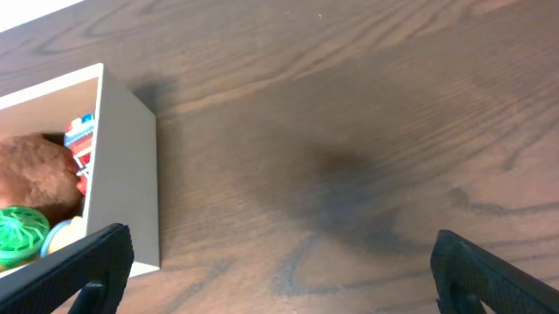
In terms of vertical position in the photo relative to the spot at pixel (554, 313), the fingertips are further up.
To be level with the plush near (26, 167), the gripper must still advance 188 mm.
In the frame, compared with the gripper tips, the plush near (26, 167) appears higher.
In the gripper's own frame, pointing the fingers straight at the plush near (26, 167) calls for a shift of 243 mm to the left and 79 mm down.
